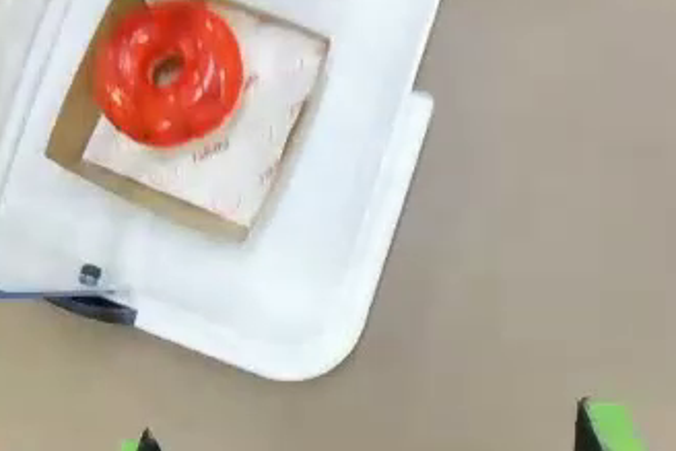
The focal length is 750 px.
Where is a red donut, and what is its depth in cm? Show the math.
Location: (167, 75)
Edges: (95, 98), (239, 49)
Size in the image = √((239 - 95)² + (98 - 49)²) = 152 px
Physical size ≈ 9.1 cm
Depth = focal length × physical size / size in the image = 750 × 9.1 / 152 = 44.9 cm
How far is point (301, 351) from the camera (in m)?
0.42
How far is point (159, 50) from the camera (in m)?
0.43
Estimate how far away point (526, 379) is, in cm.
41.7
